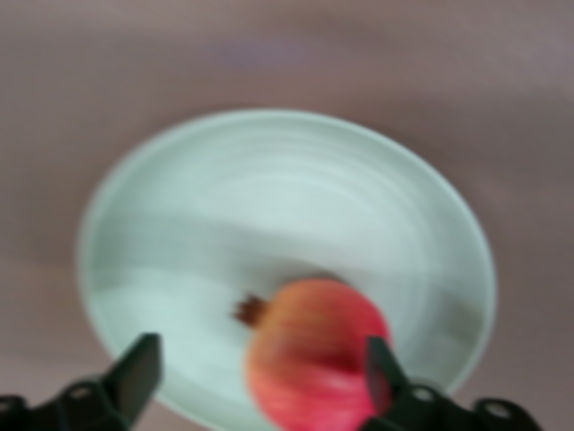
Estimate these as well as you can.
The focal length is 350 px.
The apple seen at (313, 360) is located 1.0 inches from the end effector's fingertips.
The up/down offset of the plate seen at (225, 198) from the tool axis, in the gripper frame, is 2.6 inches up.
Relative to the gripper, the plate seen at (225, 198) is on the left.
